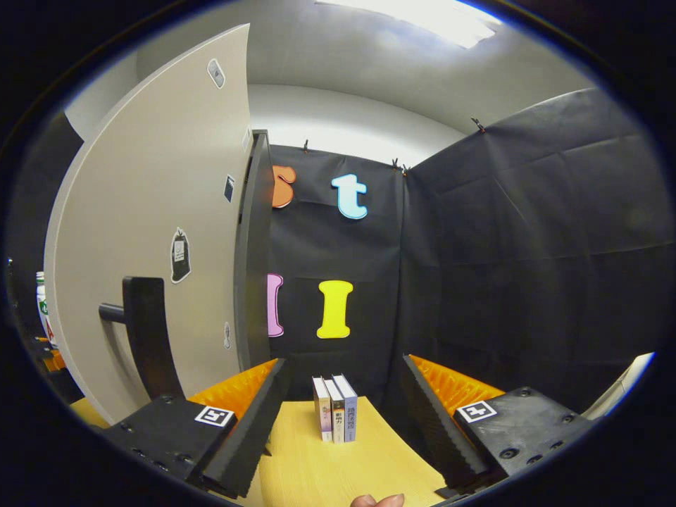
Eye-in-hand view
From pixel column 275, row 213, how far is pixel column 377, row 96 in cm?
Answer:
134.5 cm
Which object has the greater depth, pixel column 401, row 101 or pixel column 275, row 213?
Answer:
pixel column 401, row 101
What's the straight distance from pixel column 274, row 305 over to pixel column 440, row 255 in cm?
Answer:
74.1 cm
